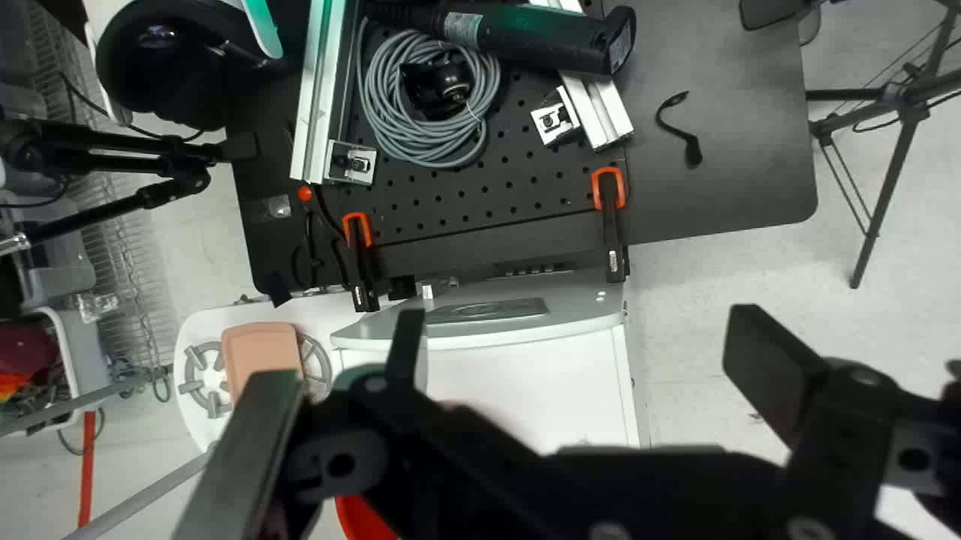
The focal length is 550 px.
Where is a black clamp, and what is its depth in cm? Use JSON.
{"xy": [605, 177], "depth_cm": 51.5}
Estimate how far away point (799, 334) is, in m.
1.200
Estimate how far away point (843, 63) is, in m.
1.133
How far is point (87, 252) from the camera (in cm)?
159.6
